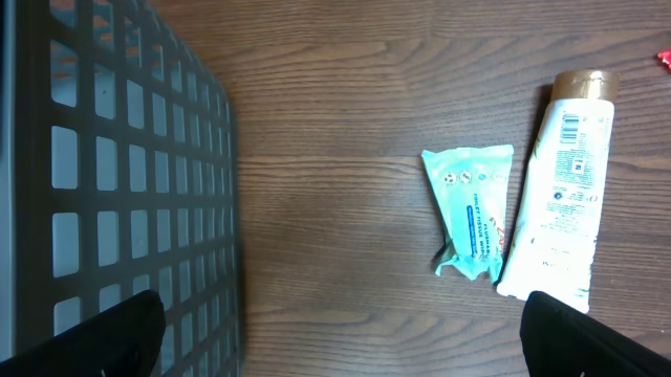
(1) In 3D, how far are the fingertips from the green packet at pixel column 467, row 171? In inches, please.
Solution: Approximately 10.1 in.
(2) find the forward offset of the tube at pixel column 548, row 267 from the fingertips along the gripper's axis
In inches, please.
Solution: About 6.8 in, forward only.
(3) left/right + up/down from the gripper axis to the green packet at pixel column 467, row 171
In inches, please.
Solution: You'd move 4.8 in to the right and 2.0 in down.
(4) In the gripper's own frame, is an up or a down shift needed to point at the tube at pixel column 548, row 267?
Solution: To aim directly at the tube at pixel column 548, row 267, the end effector must shift, in its own frame, down.
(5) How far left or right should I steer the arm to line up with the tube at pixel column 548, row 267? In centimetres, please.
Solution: It's 19.2 cm to the right.
